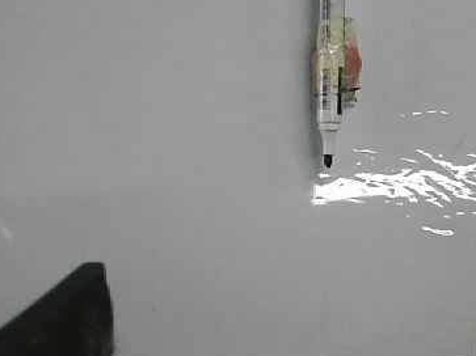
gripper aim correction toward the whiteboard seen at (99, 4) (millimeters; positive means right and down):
[-117, -4]
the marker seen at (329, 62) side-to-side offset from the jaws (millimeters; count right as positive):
21
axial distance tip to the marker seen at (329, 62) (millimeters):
264
